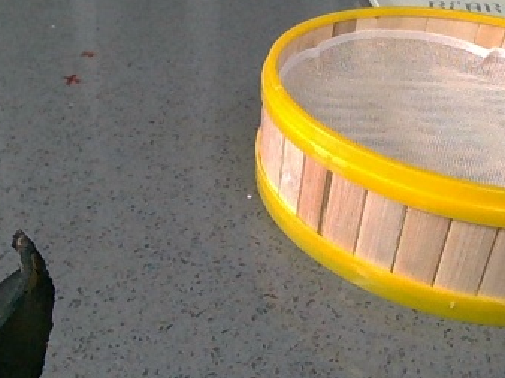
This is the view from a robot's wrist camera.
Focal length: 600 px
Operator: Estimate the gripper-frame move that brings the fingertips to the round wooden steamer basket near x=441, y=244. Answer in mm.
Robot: Right: 72mm, down: 83mm, forward: 114mm.
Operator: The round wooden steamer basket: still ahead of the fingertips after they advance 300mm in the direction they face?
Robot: No.
